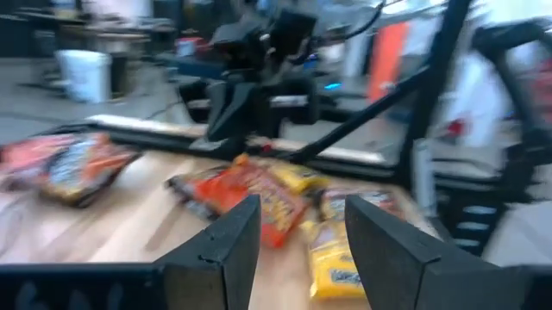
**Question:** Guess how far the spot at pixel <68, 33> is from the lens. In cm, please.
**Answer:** Close to 353.3 centimeters.

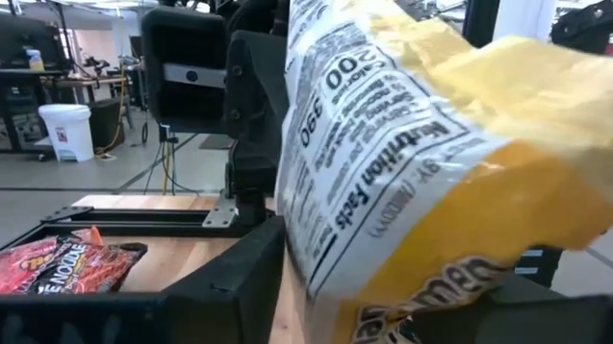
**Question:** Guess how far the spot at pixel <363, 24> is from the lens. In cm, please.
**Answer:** Close to 8.2 centimeters.

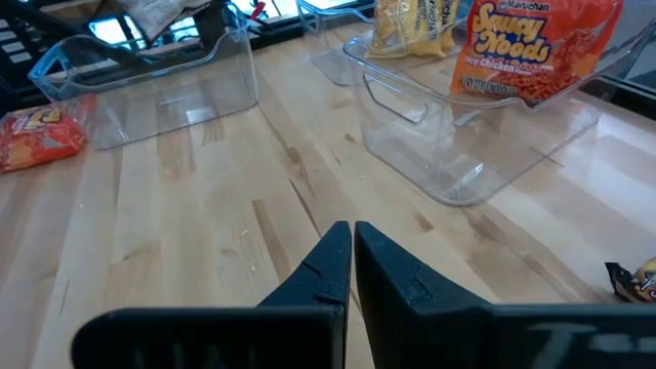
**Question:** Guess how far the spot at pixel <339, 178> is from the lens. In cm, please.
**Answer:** Close to 33.8 centimeters.

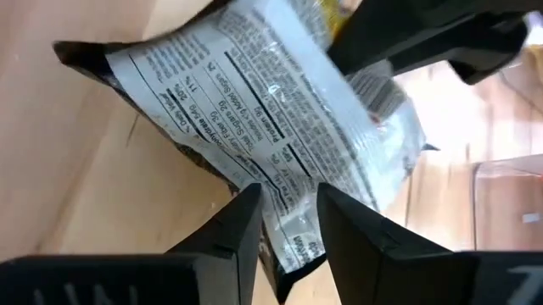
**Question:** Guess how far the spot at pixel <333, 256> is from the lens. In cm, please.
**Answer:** Close to 9.0 centimeters.

